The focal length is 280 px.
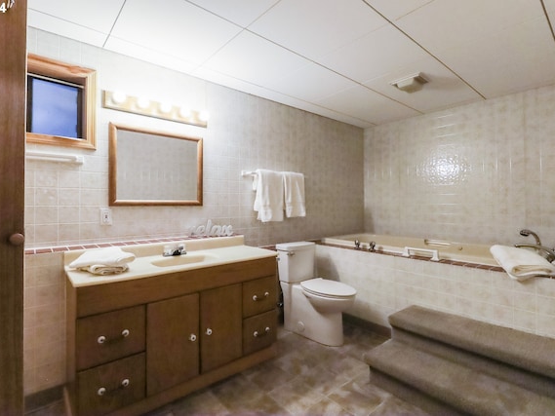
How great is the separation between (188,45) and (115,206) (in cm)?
120

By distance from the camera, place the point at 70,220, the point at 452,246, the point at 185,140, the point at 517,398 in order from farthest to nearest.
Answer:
the point at 452,246
the point at 185,140
the point at 70,220
the point at 517,398

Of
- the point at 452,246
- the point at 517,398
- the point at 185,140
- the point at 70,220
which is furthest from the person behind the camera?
the point at 452,246

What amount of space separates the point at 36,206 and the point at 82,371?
1.01 meters

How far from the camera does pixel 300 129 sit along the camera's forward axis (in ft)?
10.3

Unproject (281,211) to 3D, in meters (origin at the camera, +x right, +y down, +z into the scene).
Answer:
(0.04, 0.04, 2.76)

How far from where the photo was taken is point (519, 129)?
107 inches

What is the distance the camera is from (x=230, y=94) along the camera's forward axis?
2.55 metres

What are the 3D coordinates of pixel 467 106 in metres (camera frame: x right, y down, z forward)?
(2.03, -1.08, 3.02)

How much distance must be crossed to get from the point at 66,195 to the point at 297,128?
2208 millimetres

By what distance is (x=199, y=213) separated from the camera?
2.35 m

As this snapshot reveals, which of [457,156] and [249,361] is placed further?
[457,156]

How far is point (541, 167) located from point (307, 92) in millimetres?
2256

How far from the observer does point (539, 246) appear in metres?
2.19

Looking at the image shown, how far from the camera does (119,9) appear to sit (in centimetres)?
151

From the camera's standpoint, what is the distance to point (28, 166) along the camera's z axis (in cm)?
163

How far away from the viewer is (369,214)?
12.8 feet

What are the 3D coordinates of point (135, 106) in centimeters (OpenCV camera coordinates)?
(-103, -74, 202)

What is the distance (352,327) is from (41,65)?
10.0 feet

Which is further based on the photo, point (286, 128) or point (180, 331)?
point (286, 128)

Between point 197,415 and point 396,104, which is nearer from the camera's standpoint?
point 197,415

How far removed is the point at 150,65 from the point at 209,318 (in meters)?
1.88

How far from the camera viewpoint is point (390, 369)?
1700 millimetres
